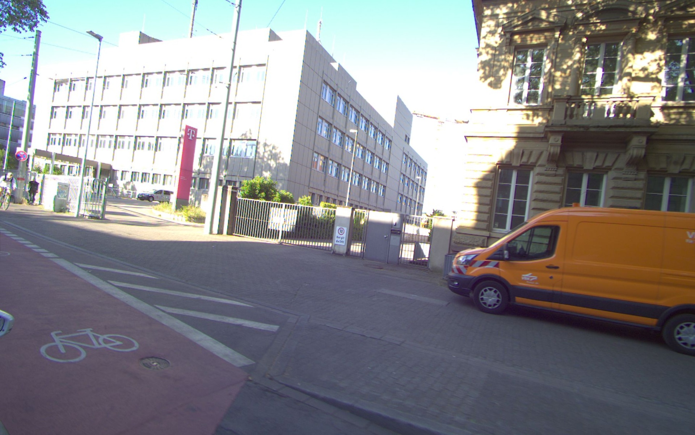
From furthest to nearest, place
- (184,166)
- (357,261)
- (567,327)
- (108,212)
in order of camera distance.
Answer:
(184,166) > (108,212) > (357,261) > (567,327)

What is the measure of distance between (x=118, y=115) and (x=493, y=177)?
6189 cm

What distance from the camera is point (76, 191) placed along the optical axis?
18.7 m

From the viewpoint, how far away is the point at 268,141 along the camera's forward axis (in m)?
44.0

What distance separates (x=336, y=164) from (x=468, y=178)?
143 ft

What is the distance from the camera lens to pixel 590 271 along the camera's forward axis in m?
6.90

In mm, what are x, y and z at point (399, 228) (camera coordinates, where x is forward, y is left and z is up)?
(14507, -2037, -40)

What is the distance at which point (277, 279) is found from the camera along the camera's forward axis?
884cm

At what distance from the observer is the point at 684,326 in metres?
6.31

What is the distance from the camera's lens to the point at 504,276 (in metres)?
7.53

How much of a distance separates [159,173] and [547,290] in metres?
55.1

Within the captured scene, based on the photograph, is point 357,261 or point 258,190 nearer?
point 357,261

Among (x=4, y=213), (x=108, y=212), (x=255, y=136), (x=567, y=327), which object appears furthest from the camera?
(x=255, y=136)

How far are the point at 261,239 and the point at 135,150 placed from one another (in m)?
48.0

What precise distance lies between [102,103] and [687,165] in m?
71.1

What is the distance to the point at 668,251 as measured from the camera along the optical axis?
6.41 m

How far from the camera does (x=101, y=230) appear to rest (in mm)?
14395

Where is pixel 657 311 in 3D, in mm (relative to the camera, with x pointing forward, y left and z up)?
(6443, -5557, -1470)

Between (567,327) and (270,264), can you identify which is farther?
(270,264)

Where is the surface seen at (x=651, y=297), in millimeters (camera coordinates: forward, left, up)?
(6494, -5497, -1218)

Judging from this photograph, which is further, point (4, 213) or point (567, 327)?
point (4, 213)

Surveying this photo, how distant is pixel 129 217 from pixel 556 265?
22.7m

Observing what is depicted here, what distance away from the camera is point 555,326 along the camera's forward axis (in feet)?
24.0
